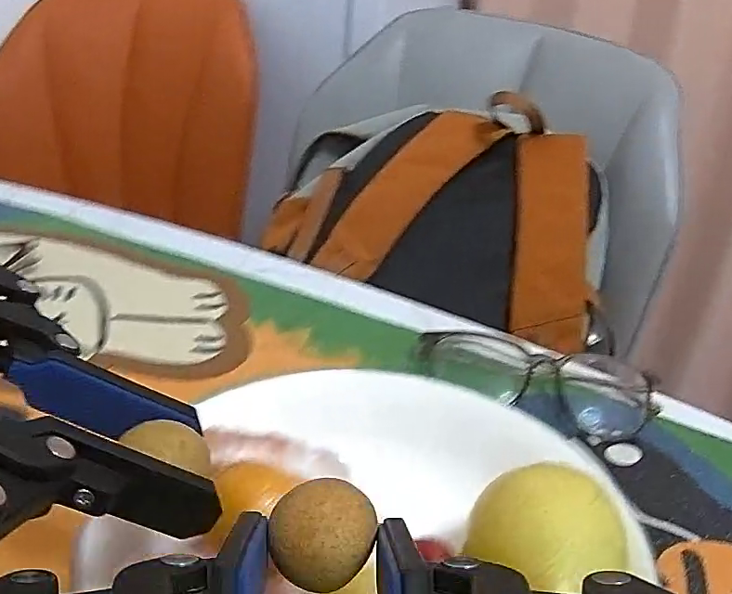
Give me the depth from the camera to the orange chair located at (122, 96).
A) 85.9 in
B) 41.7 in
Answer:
B) 41.7 in
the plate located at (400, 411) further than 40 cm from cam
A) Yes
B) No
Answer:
B) No
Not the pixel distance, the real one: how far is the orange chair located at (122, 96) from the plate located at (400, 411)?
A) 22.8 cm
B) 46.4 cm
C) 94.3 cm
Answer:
C) 94.3 cm
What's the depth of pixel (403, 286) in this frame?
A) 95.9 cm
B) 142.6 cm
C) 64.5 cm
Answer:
C) 64.5 cm
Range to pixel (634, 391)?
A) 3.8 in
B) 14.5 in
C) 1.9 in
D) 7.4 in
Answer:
B) 14.5 in
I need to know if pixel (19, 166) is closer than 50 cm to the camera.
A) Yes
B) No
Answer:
B) No
